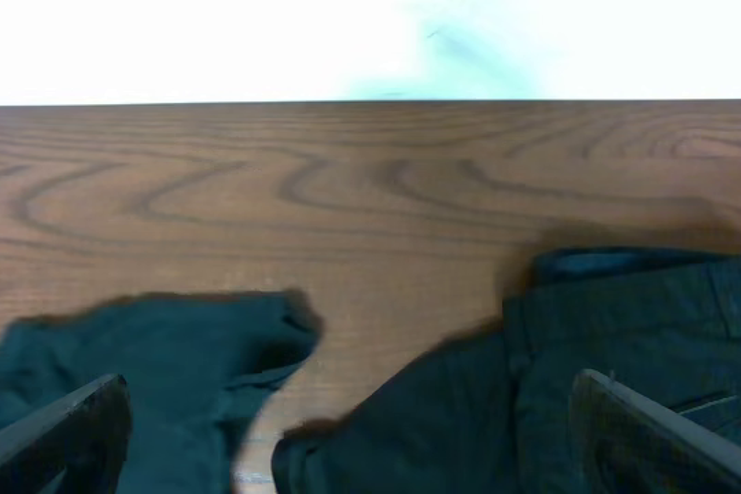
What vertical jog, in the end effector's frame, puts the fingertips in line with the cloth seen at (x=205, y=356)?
It's 16.3 cm down.
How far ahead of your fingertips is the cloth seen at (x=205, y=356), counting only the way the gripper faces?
22.1 cm more.
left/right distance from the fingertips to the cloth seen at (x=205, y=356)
Close to 11.7 cm left.
